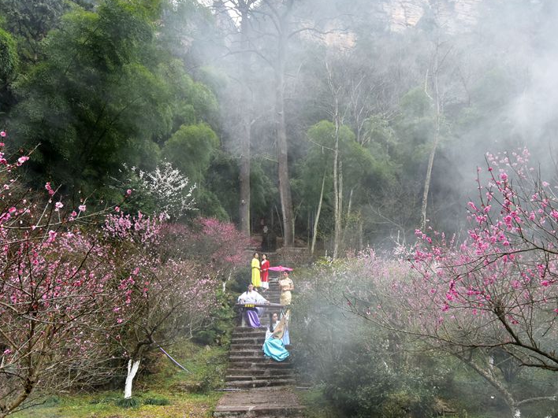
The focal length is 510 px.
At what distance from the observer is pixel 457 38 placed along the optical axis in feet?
82.1

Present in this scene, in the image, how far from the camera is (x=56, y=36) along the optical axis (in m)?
11.7

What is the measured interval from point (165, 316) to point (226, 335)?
316 centimetres

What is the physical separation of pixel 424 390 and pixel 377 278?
6.86 feet

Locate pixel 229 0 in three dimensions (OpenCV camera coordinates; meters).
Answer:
(-1.53, -6.86, 16.86)

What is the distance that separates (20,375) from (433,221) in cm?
1561

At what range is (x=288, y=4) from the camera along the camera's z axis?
17408mm

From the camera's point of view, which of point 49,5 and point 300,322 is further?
point 49,5

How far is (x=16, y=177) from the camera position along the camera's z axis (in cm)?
848

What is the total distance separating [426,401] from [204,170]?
1051 centimetres

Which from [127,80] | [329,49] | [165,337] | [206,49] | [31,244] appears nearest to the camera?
[31,244]

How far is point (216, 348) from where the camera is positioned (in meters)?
11.2

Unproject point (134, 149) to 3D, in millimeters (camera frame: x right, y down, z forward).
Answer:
(-3358, -1425, 12671)

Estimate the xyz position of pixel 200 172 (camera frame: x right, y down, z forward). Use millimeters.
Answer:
(-2227, -1090, 15505)

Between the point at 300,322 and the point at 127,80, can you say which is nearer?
the point at 300,322

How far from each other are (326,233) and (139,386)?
11.5 meters

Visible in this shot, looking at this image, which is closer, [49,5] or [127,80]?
[127,80]

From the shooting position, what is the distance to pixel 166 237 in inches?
517

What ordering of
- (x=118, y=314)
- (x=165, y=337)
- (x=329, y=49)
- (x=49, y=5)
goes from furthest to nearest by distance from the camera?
(x=329, y=49), (x=49, y=5), (x=165, y=337), (x=118, y=314)

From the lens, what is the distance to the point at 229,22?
64.1 feet

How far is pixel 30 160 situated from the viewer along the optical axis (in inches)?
448

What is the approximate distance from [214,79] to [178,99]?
2.95m

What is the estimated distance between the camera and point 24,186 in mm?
10060
